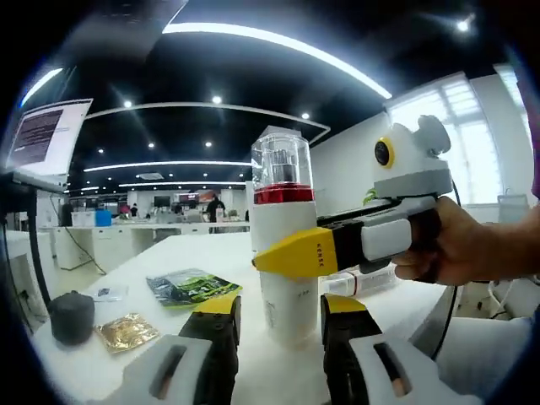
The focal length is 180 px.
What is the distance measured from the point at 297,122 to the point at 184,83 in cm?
215.3

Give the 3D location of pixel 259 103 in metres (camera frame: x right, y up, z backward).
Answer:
(-0.291, 1.766, -2.490)

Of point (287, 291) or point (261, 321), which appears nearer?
point (287, 291)

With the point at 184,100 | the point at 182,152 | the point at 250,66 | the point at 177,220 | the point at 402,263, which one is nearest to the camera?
the point at 402,263

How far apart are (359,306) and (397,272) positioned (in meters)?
0.094

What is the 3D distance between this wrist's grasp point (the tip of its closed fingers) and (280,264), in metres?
0.035

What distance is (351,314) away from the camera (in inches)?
3.12

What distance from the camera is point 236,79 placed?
1.909 m

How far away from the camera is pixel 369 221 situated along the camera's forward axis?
0.095m

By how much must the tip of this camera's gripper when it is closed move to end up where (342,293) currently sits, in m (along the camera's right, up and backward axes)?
(0.084, -0.050, -0.072)

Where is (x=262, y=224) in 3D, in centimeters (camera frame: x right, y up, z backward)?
(-0.9, -0.8, -11.4)

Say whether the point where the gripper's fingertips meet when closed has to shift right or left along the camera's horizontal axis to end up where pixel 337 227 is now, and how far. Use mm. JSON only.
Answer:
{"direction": "right", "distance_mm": 37}

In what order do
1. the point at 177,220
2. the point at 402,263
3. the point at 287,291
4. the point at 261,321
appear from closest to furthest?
1. the point at 287,291
2. the point at 402,263
3. the point at 261,321
4. the point at 177,220

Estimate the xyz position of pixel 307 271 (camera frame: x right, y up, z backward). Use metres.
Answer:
(0.017, -0.033, -0.095)

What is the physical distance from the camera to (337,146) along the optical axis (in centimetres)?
329.2

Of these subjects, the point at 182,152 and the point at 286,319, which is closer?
the point at 286,319

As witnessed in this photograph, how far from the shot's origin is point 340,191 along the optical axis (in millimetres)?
3187

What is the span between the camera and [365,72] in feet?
5.011

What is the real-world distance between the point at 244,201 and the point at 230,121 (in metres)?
2.620

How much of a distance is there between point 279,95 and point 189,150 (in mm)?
2669

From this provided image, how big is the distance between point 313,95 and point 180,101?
2.085 metres

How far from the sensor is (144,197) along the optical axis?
178.23 inches

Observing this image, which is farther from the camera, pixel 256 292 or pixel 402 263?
pixel 256 292

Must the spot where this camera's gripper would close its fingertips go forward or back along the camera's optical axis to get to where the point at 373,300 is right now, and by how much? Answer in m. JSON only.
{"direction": "forward", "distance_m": 0.052}

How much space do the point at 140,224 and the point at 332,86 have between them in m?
3.427

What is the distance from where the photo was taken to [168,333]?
11.1 centimetres

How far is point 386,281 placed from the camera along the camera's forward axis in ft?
0.670
